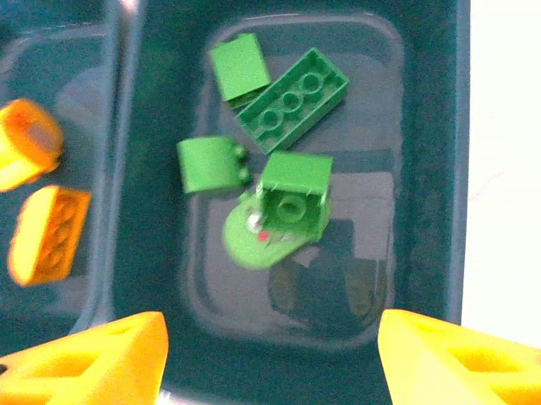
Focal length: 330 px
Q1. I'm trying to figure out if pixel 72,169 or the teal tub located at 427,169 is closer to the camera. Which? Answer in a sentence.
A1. It looks like the teal tub located at 427,169 is nearer.

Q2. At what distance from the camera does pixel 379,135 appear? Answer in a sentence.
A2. That's 211 mm.

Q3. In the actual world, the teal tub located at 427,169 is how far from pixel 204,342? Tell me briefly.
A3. roughly 159 mm

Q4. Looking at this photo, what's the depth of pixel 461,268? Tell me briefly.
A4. Maybe 135 mm.

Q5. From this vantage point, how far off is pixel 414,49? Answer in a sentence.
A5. It's about 193 mm away.

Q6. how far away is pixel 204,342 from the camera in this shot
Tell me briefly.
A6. Maybe 199 mm.

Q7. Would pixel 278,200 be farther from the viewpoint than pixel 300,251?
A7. No

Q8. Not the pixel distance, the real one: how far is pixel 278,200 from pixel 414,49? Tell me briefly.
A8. About 124 mm.

